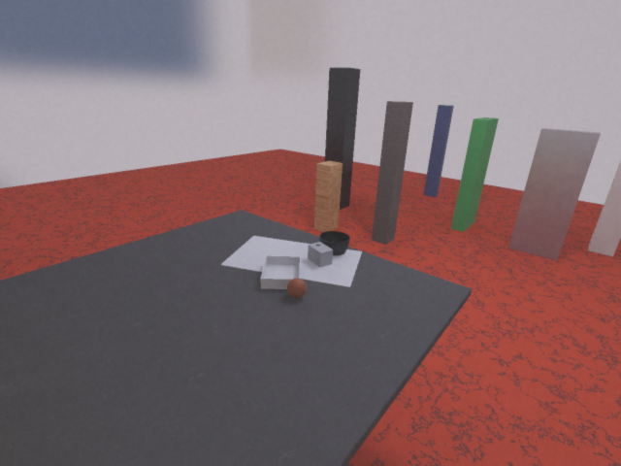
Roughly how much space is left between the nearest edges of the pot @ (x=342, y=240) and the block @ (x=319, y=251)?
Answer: around 1.5 centimetres
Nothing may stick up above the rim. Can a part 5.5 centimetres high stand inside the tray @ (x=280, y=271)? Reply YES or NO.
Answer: NO
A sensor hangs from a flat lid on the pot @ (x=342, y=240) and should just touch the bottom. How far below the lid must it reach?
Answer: around 5.0 centimetres
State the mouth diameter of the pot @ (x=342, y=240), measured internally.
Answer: around 10.8 centimetres
